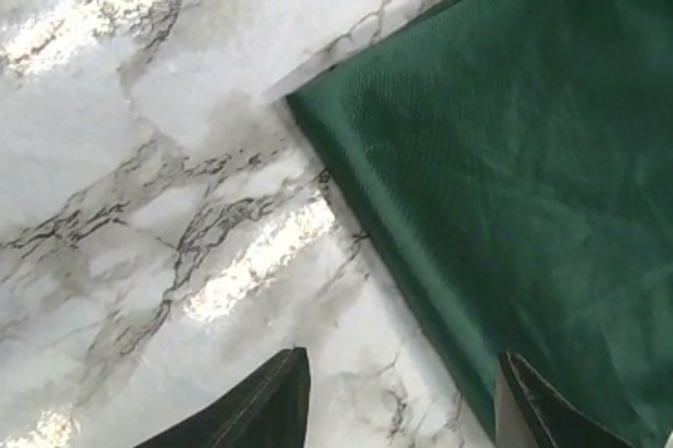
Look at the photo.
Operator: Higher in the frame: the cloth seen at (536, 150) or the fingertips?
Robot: The cloth seen at (536, 150).
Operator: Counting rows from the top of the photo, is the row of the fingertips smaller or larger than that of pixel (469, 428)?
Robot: Smaller.
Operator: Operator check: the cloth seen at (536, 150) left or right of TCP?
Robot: Right.
